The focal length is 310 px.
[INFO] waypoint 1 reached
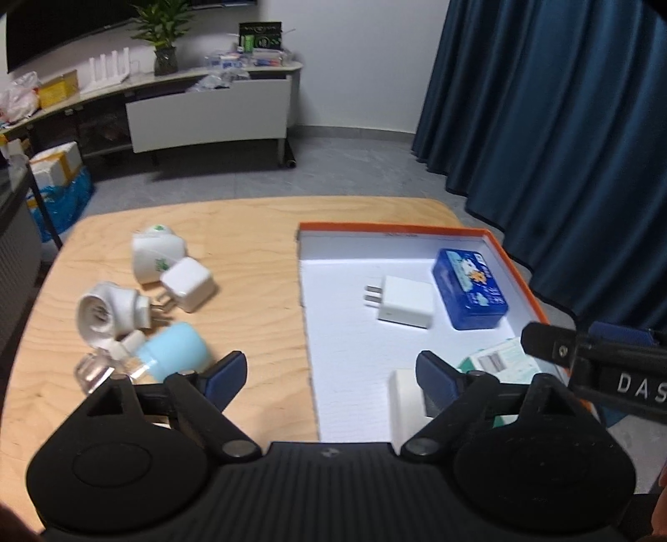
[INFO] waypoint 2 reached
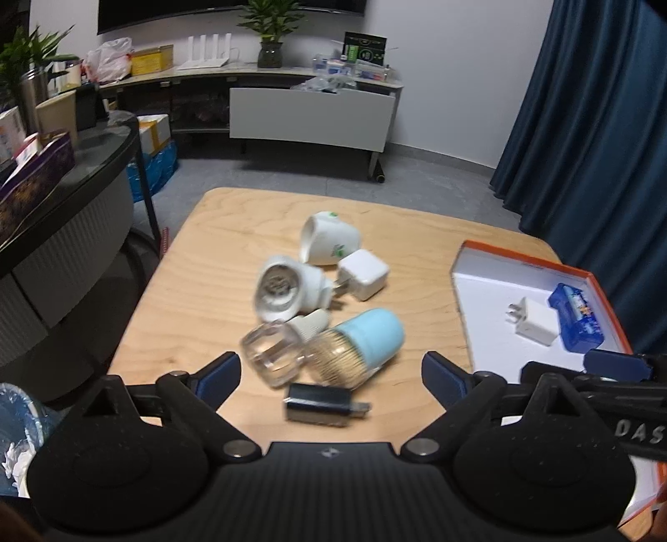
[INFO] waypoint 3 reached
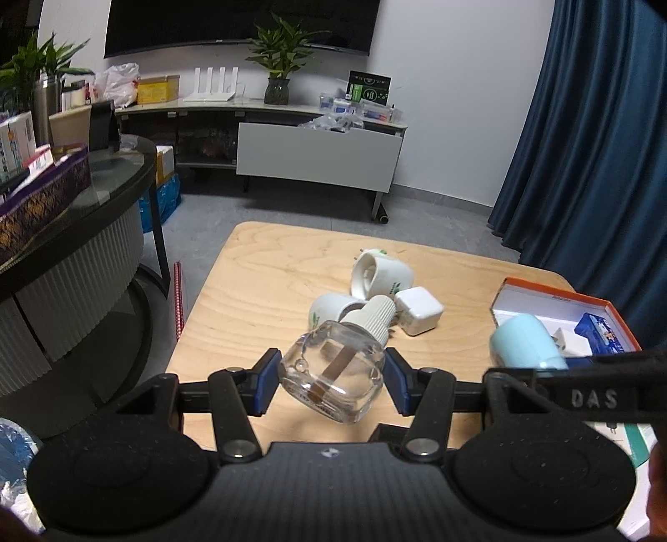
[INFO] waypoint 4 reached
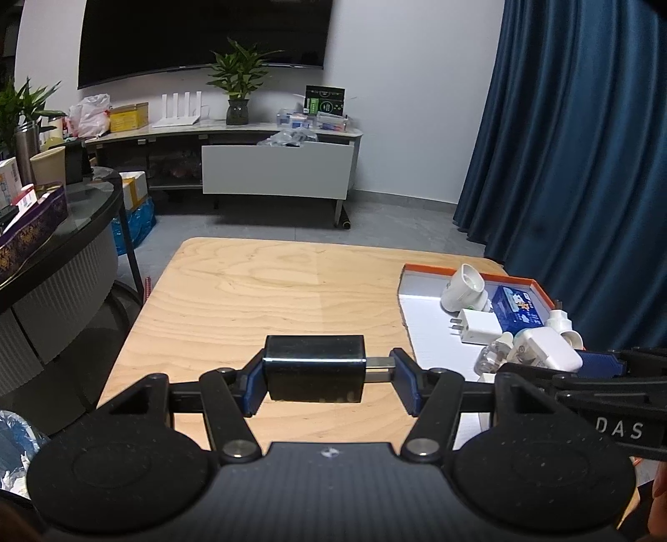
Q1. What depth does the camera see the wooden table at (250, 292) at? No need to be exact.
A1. 39 centimeters from the camera.

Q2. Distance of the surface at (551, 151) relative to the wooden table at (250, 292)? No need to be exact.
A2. About 128 centimeters apart.

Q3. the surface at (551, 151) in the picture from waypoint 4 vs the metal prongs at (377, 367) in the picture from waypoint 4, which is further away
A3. It would be the surface at (551, 151) in the picture from waypoint 4.

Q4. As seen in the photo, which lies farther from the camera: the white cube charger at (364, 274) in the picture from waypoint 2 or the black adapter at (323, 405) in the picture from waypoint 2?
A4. The white cube charger is farther.

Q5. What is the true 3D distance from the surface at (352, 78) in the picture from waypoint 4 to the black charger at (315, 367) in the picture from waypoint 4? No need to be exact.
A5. Straight line: 164 centimeters.

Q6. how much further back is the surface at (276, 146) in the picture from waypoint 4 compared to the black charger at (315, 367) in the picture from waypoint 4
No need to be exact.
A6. I'd say 97 centimeters.

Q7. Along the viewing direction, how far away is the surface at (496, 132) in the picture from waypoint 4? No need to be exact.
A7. The camera is 131 centimeters from the surface at (496, 132) in the picture from waypoint 4.

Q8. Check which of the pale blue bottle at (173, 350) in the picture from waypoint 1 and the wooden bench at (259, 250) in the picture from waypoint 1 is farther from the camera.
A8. The wooden bench.

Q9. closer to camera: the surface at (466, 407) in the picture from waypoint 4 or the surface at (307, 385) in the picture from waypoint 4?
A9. The surface at (466, 407) in the picture from waypoint 4, I think.

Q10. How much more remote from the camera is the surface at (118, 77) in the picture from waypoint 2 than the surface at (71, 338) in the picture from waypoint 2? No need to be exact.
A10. Around 42 centimeters deeper.

